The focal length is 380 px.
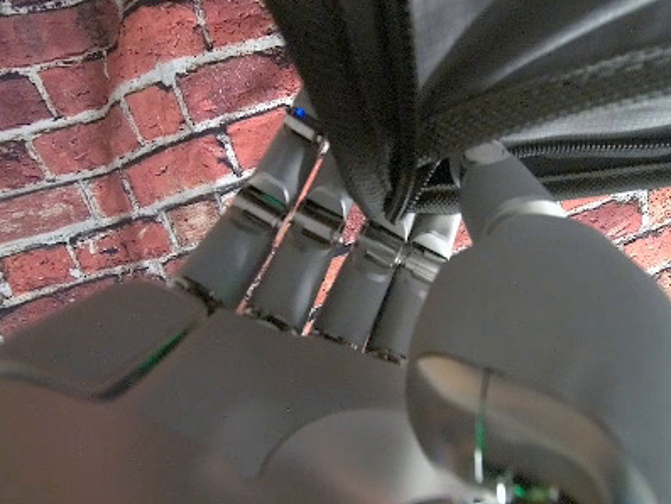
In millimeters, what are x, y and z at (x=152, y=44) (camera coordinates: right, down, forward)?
(-213, -228, 474)

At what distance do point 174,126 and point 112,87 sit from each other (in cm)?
11.1

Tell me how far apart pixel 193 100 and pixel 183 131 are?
0.039 m

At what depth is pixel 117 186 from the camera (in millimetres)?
596

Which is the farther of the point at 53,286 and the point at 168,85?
the point at 53,286

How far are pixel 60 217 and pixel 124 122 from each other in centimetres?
18.9

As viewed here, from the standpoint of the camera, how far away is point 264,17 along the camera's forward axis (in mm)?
482

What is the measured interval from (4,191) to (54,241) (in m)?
0.085

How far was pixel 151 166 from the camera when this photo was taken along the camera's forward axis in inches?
21.54

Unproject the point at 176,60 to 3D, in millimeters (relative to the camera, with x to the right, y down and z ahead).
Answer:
(-187, -214, 476)

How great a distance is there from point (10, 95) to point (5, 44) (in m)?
0.059

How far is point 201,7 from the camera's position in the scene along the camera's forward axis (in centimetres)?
47.3

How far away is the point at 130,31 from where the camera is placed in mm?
480

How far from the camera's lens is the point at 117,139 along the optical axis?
1.832 ft

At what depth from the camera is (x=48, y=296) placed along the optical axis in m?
0.646

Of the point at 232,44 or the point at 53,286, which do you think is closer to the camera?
the point at 232,44

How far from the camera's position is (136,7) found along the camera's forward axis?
0.467 metres

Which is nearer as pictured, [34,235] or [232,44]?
[232,44]

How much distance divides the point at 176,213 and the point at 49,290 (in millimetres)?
256

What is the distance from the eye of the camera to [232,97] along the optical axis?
0.491 meters

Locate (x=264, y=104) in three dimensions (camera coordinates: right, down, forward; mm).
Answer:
(-88, -177, 497)
